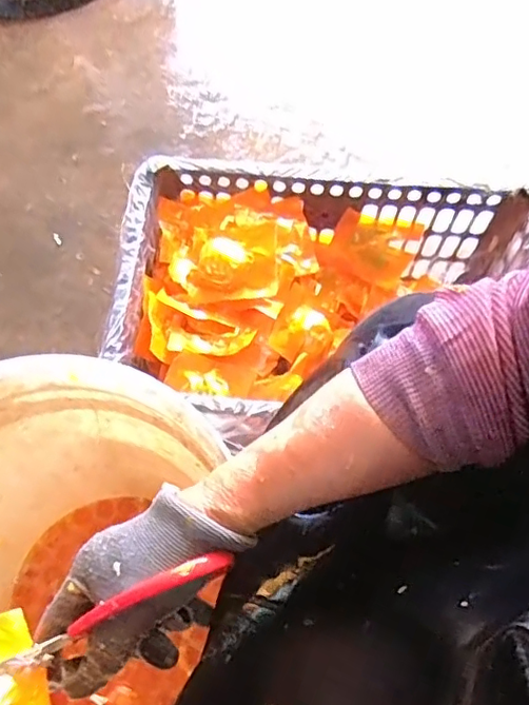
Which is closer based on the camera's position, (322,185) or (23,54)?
(322,185)

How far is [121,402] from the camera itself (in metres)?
0.481

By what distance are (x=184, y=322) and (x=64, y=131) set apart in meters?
0.629

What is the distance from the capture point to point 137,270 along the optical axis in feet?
2.195

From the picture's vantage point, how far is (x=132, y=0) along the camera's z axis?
1.329m

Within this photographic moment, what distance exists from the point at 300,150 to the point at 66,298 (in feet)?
1.600

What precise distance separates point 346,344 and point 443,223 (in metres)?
0.434

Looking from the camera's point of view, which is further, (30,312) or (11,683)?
(30,312)

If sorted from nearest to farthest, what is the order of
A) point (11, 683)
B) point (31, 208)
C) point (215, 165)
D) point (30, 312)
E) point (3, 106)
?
point (11, 683) → point (215, 165) → point (30, 312) → point (31, 208) → point (3, 106)

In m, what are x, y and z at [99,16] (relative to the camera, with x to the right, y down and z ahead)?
(-0.344, -0.671, 1.293)

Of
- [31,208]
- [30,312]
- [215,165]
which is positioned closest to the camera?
[215,165]

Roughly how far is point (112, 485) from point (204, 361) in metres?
0.196

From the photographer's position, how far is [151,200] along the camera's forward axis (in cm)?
70.9

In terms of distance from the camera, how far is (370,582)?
0.348 meters

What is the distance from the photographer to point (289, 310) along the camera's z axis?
68.8 centimetres

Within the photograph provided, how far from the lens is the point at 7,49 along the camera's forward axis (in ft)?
4.054

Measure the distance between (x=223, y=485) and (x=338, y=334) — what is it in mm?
456

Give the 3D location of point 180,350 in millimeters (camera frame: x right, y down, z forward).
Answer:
(-97, 1, 671)

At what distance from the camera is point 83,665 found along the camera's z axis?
0.942 ft

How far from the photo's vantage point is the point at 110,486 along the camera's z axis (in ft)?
2.306

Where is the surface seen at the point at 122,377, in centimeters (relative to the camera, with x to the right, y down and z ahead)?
(-10.9, 2.1, 44.6)

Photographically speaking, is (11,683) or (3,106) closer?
(11,683)

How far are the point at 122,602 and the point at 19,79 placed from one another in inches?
46.54
